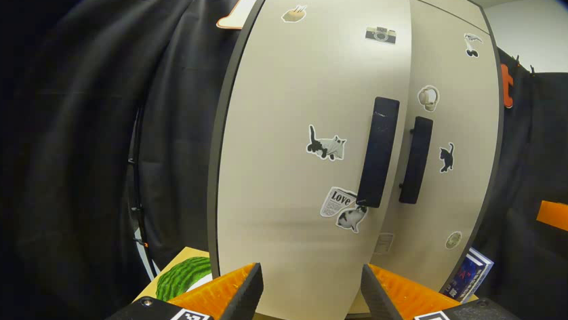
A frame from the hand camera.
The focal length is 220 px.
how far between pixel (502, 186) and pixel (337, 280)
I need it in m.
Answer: 0.75 metres
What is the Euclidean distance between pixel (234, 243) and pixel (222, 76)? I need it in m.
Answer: 0.61 metres
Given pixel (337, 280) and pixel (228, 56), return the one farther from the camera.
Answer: Pixel (228, 56)
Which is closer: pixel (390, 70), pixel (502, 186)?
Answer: Pixel (390, 70)
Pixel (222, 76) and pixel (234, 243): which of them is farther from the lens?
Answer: Pixel (222, 76)
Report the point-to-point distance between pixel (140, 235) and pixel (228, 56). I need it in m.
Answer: 0.79 metres
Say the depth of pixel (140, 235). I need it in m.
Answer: 0.64 metres
